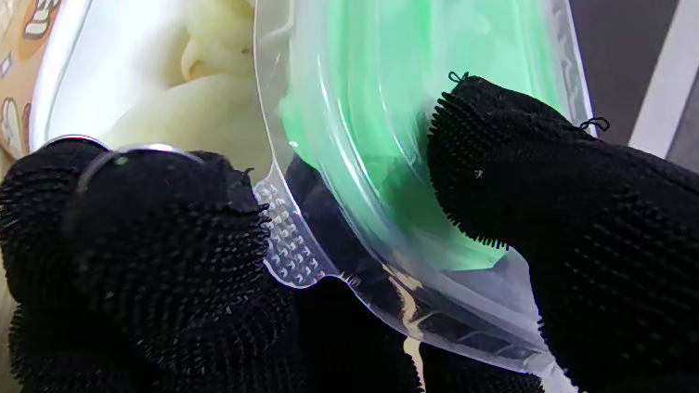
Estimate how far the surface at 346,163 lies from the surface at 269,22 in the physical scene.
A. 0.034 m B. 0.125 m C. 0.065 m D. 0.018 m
A. 0.034 m
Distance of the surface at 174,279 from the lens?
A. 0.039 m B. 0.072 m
B. 0.072 m
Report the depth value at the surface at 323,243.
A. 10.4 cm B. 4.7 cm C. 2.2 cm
A. 10.4 cm
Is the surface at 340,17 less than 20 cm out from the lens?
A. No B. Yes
B. Yes
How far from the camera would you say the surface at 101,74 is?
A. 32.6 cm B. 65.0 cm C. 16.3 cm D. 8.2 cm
C. 16.3 cm
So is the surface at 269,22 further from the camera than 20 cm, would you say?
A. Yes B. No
B. No
